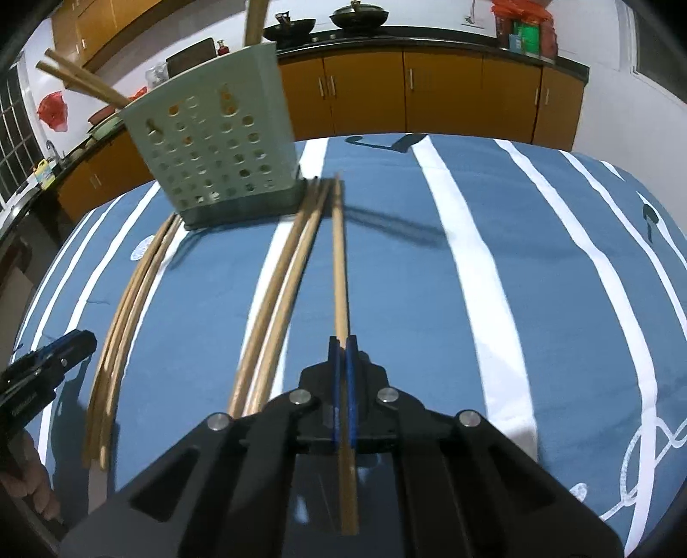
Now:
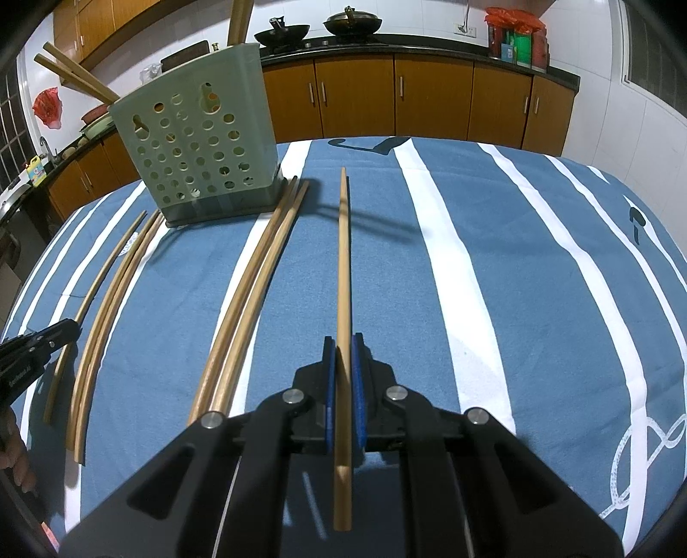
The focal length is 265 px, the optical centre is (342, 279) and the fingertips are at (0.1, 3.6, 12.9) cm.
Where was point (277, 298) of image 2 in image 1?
[307, 303]
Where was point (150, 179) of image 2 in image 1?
[166, 182]
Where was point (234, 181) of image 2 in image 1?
[255, 184]
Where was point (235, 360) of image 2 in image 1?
[268, 368]
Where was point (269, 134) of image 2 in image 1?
[288, 135]
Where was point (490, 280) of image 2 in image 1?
[513, 284]
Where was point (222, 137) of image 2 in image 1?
[241, 139]
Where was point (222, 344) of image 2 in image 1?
[253, 352]
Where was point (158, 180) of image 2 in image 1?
[174, 183]
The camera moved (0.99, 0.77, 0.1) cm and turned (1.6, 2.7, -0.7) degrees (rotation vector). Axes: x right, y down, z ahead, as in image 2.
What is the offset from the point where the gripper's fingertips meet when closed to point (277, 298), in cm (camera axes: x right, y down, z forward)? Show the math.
Same point in image 1: (307, 303)
Lens distortion: small
Corrected for the turn = (307, 303) rotated by (-1.6, -2.7, 0.7) degrees = (294, 310)
Disparity in x = 294 - 277 = 17 px
Pixels from centre = 294 - 342 = -48 px
Depth = (focal length * move right - pixels from centre * move ahead) / disparity = (265 * 0.99 - (-48) * 0.1) / 17 = (262.35 - (-4.8)) / 17 = 267.15 / 17 = 15.7 cm
Right of the camera = (x - centre x) * depth / focal length = (277 - 342) * 15.7 / 265 = -3.9 cm
Down from the camera = (y - centre y) * depth / focal length = (298 - 279) * 15.7 / 265 = 1.1 cm
Offset = (right, down, depth) - fingertips = (-3.9, 1.1, 15.7) - (0.1, 3.6, 12.9) = (-4.0, -2.5, 2.8) cm
If I closed now, would that point be between the fingertips? no
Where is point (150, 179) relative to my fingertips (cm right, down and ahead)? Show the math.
Same point in image 1: (166, 182)
Lens distortion: too large to triangulate
Depth by eye: about 18.2 cm
Right of the camera: about -17.6 cm
Down from the camera: about -9.3 cm
Offset = (right, down, depth) - fingertips = (-17.6, -9.3, 18.2) - (0.1, 3.6, 12.9) = (-17.7, -12.9, 5.3) cm
If I closed now, would that point be between the fingertips? no
